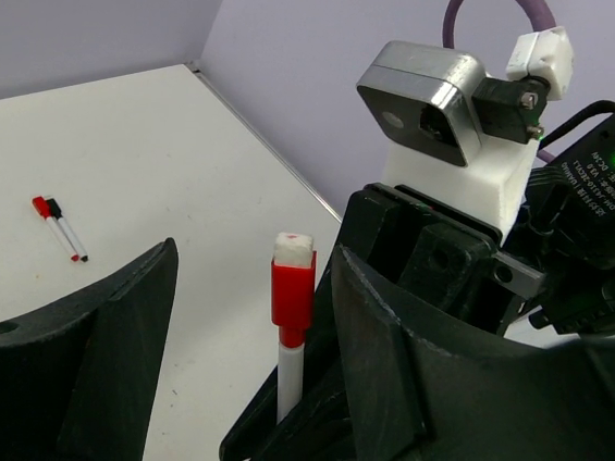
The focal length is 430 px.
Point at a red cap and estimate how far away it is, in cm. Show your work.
Location: (291, 282)
Edge pixels: (272, 299), (312, 299)
Apparent span = 312 − 272 = 40 px
Actual span ≈ 1.3 cm
Depth = focal length × actual span ÷ apparent span = 430 × 1.3 ÷ 40 = 14.0 cm
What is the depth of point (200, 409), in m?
0.52
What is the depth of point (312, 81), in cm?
84.4
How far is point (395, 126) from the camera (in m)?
0.17
